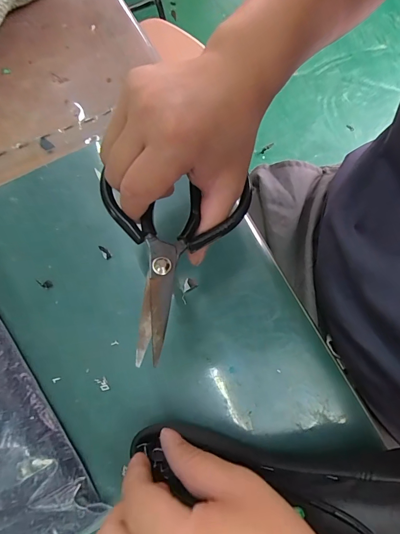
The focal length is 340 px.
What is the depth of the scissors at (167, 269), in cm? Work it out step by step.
Opposite edges: (248, 178), (138, 366)
True size across the view: about 15.0 cm
Apparent size = sqrt((248 - 138)^2 + (366 - 178)^2) = 218 px
Distance from the camera = focal length * true size / apparent size = 340 * 15.0 / 218 = 23.4 cm
